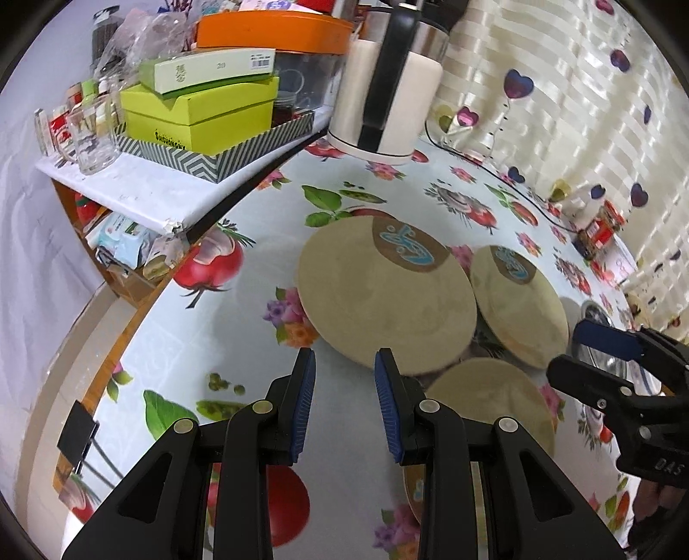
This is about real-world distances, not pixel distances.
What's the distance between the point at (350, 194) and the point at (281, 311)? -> 6.7 in
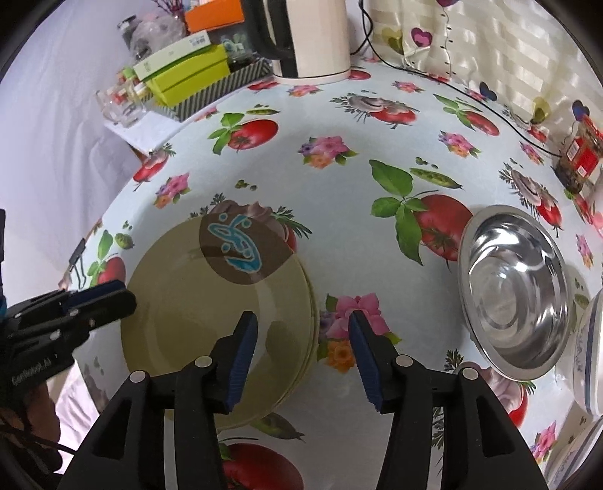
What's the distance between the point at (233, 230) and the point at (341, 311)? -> 3.7 in
